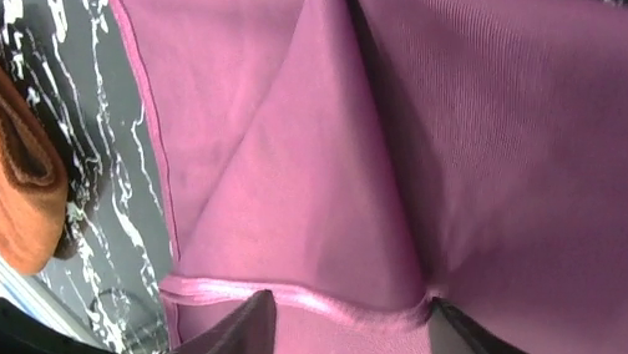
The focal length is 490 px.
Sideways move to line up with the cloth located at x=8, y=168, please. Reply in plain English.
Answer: The horizontal offset in the image from the tool tip to the cloth located at x=8, y=168 is 20.1 centimeters left.
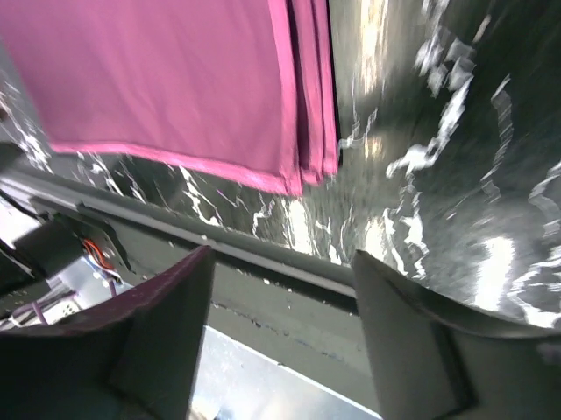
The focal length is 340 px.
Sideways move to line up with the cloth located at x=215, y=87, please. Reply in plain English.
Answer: The horizontal offset in the image from the tool tip to the cloth located at x=215, y=87 is 3.4 centimeters left.
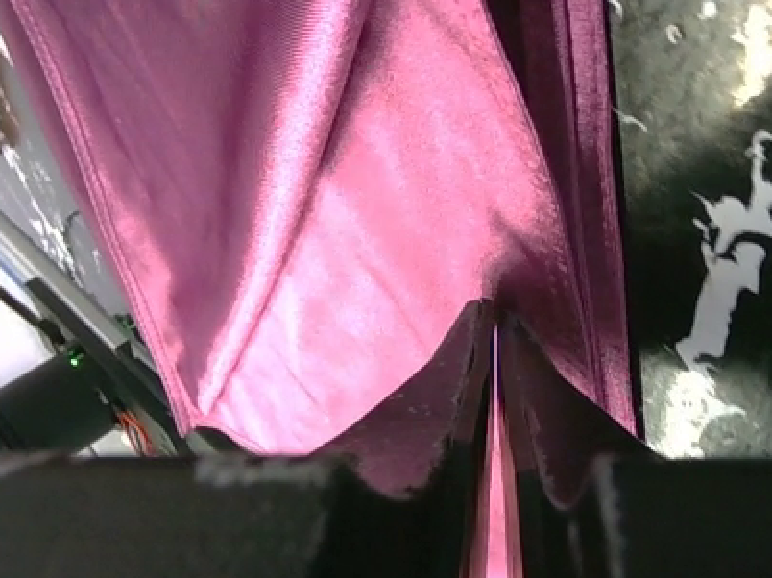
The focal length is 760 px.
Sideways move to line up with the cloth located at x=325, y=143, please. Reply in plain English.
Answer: The horizontal offset in the image from the tool tip to the cloth located at x=325, y=143 is 3.3 centimeters left.
